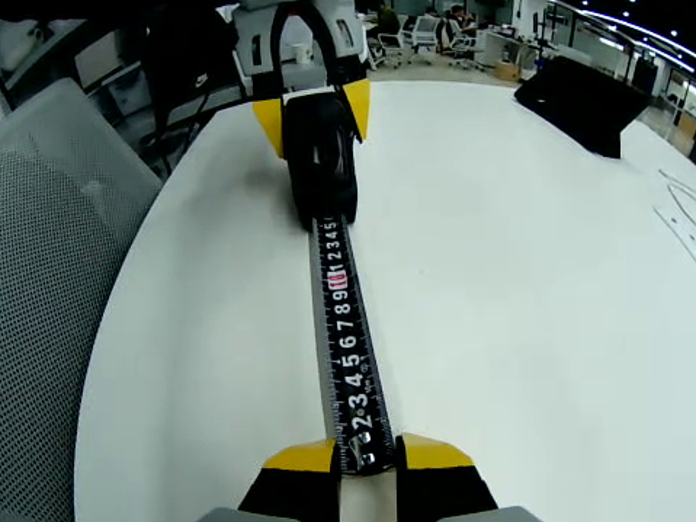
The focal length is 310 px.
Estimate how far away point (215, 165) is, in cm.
31.0
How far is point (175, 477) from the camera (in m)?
0.12
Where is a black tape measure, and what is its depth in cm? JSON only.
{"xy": [352, 387], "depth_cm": 13.4}
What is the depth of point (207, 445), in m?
0.13
